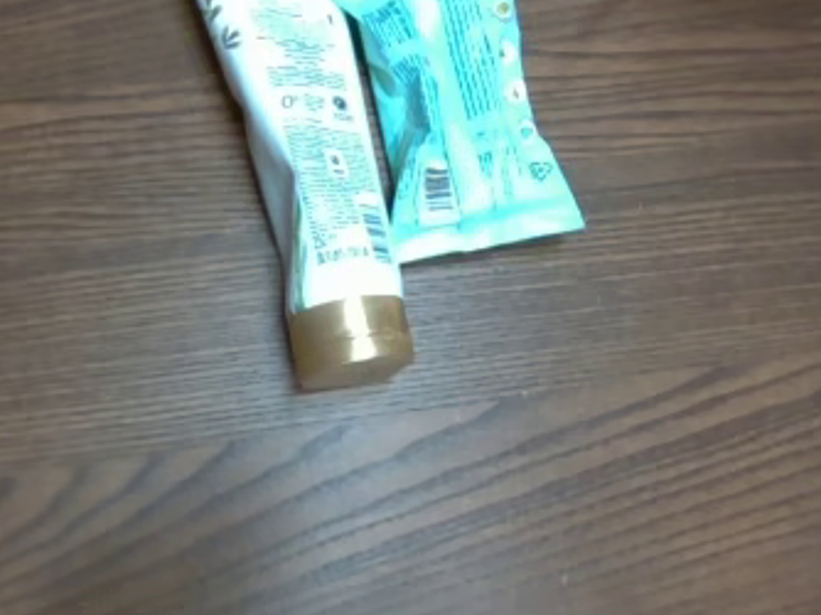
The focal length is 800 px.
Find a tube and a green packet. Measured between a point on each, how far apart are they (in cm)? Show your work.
Tube: pixel (274, 18), depth ≈ 32.9 cm
Green packet: pixel (485, 195), depth ≈ 34.1 cm
Offset in the image plane ≈ 11.4 cm
Depth offset = 34.1 - 32.9 = 1.2 cm
Distance = √(offset in the image plane² + depth offset²) = √(11.4² + 1.2²) = 11.5 cm
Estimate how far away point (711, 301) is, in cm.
37.2
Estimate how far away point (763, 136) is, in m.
0.384
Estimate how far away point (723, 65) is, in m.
0.385
